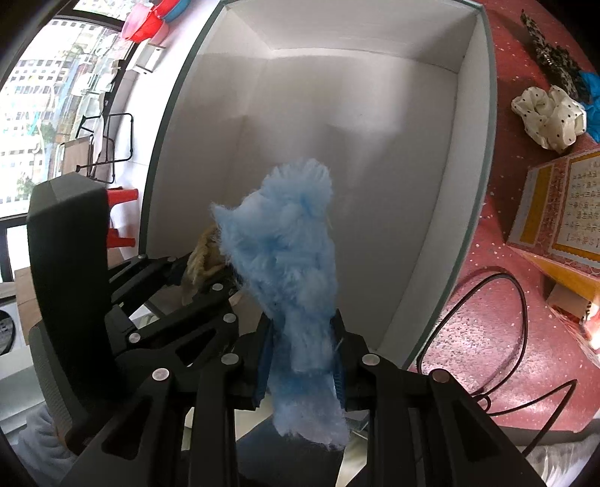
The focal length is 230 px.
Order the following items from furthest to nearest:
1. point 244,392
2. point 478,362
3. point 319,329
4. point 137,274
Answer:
point 478,362 > point 137,274 > point 319,329 > point 244,392

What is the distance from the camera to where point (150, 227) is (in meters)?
0.133

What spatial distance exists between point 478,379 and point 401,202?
0.185 meters

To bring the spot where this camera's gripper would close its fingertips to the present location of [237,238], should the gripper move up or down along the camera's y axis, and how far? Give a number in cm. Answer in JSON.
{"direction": "up", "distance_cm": 4.5}

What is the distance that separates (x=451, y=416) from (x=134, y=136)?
1826 mm

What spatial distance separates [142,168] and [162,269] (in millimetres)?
1412

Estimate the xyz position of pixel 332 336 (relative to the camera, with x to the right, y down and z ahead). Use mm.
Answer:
(13, 36, 99)

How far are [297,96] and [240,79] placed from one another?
2.08 inches

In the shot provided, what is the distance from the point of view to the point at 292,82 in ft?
0.549

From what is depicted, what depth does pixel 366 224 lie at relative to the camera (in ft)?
0.549

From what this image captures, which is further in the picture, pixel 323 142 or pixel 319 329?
pixel 323 142

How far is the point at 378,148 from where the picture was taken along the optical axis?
0.154m

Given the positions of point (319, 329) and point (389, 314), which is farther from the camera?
point (389, 314)

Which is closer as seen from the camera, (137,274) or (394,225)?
(137,274)

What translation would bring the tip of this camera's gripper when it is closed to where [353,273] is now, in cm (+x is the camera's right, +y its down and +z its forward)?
(3.9, -2.3, 4.7)

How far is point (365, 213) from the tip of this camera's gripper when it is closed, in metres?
0.090

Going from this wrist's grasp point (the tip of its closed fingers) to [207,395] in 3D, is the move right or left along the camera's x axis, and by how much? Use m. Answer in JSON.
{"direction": "left", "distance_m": 0.030}

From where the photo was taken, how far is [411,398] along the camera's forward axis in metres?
0.061

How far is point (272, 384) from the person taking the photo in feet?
0.320

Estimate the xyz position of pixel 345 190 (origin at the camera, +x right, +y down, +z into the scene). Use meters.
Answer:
(0.033, -0.049, 0.168)

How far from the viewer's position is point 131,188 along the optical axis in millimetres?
1171

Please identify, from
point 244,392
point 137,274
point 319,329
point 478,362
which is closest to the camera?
point 244,392

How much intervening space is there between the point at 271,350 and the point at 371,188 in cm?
13.0

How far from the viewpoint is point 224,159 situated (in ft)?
0.582

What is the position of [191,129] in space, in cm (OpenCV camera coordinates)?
(-7.8, -8.8, 12.9)

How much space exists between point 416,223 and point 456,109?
10.1 centimetres

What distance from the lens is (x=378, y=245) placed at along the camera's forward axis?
166mm
